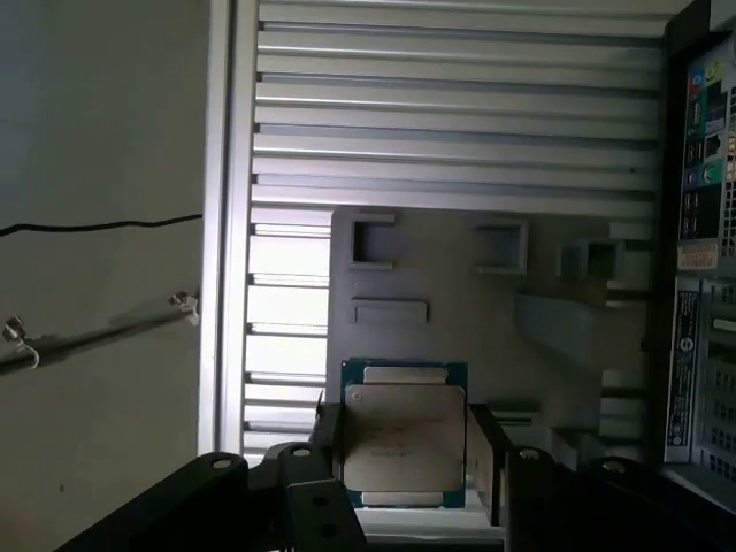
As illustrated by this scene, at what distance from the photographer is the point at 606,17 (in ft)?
1.16

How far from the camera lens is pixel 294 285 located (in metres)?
0.36

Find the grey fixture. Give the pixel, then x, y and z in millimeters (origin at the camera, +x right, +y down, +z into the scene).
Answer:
(460, 311), at (71, 23, 356)

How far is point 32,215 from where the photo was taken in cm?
120.3

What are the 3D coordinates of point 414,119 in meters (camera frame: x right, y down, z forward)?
(0.036, -0.128, 0.357)

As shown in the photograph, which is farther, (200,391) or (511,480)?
(200,391)

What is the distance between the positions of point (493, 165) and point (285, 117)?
0.17 m

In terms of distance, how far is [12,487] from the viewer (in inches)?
48.73

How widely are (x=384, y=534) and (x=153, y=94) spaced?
123.2 centimetres

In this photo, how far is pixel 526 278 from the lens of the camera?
1.167ft

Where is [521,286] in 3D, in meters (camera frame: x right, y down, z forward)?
(0.119, 0.004, 0.356)

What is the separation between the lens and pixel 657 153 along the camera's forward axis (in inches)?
13.94

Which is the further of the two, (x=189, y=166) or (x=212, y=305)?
(x=189, y=166)

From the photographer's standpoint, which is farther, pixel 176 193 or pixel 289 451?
pixel 176 193

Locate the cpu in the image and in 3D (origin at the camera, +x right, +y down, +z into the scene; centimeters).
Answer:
[405,430], at (1.3, 5.2, 15.9)

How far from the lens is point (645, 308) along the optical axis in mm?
362

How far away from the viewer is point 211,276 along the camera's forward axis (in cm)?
36.0

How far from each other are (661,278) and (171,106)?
4.012 ft

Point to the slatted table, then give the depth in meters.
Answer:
[460, 116], 0.357 meters

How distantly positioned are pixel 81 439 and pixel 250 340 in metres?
1.17
